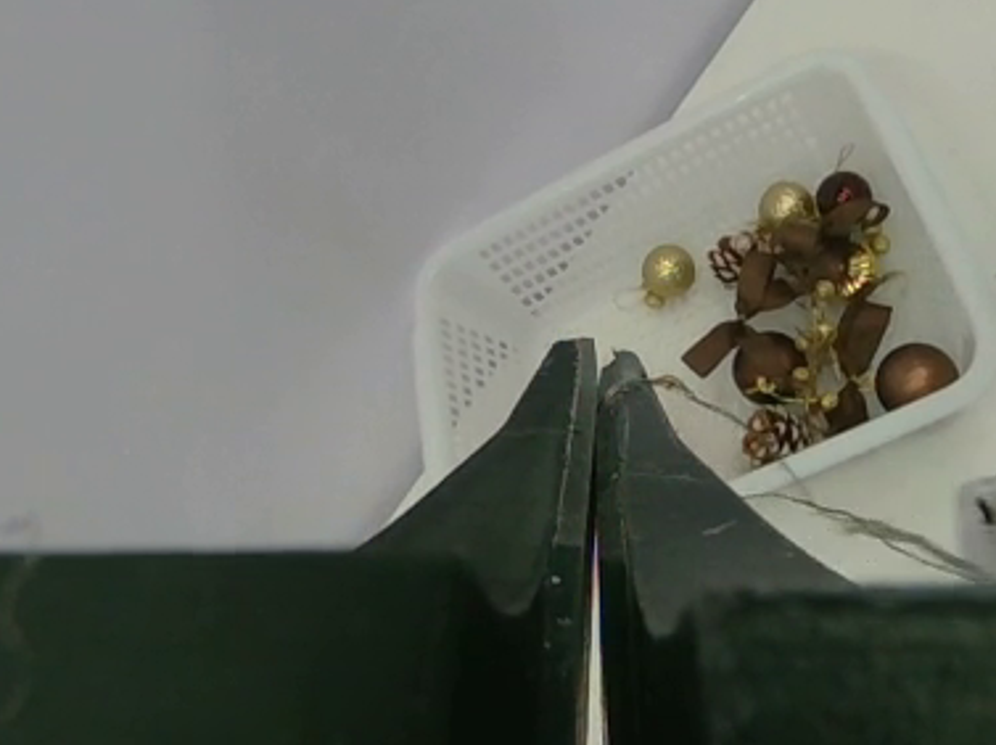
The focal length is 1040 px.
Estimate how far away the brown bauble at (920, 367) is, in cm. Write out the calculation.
Real size ≈ 4.6 cm
Edges: (875, 390), (948, 354)
Size in the image = √((948 - 875)² + (390 - 354)²) = 81 px
Depth = focal length · real size / size in the image = 1040 · 4.6 / 81 = 59.1 cm
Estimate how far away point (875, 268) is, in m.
0.662
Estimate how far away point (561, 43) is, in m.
0.760
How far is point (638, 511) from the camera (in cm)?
8.7
